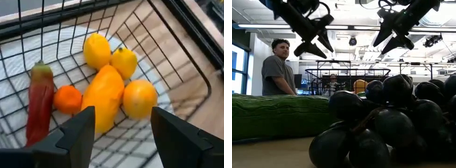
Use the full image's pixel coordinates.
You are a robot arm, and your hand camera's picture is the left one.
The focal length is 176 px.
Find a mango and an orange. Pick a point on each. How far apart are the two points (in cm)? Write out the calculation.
Mango: at (104, 96), depth: about 26.3 cm
Orange: at (140, 98), depth: about 27.0 cm
Offset in the image plane: about 5.5 cm
Depth offset = 27.0 - 26.3 = 0.7 cm
Straight-line distance = sqrt(offset in the image plane^2 + depth offset^2) = sqrt(5.5^2 + 0.7^2) = 5.5 cm
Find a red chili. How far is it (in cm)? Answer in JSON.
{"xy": [40, 102], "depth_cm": 23.2}
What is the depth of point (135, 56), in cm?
33.4
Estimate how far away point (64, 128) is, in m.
0.075
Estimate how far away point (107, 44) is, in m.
0.320
